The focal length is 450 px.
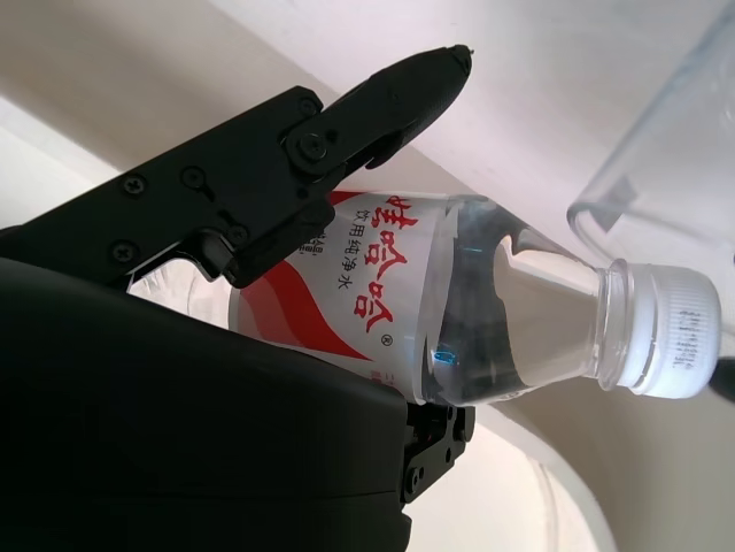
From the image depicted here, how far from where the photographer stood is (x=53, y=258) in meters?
0.064

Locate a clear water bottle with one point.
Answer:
(461, 312)
